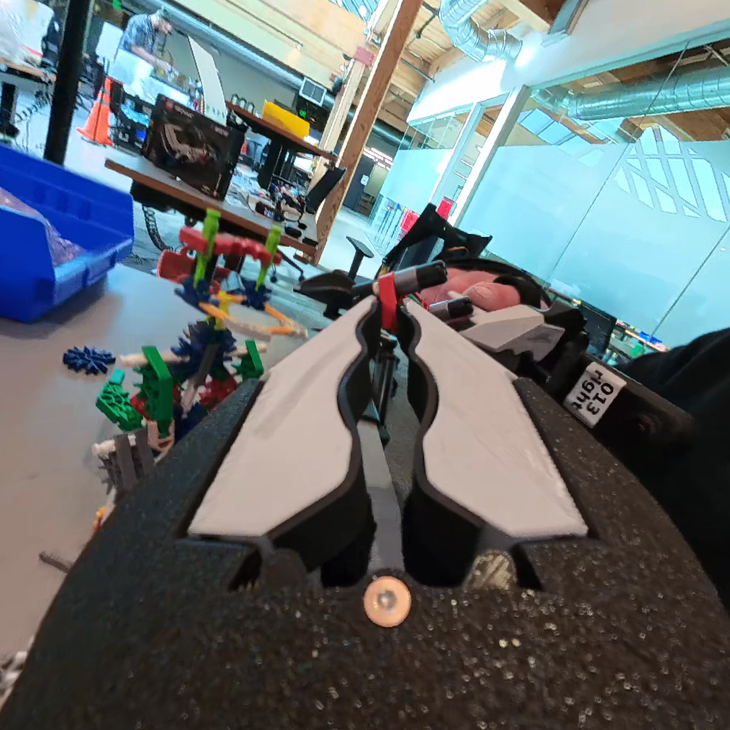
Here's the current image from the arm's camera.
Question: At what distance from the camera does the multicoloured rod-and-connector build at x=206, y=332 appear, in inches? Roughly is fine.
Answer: approximately 9 inches

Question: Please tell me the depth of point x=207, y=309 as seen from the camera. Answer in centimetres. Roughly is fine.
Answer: approximately 20 centimetres

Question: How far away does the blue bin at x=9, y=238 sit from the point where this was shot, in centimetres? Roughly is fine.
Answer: approximately 35 centimetres

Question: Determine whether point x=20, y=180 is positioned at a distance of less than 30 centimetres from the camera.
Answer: no

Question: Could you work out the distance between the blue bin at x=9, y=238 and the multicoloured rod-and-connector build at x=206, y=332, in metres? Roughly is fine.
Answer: approximately 0.26 metres

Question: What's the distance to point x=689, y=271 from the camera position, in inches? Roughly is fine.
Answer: approximately 67 inches

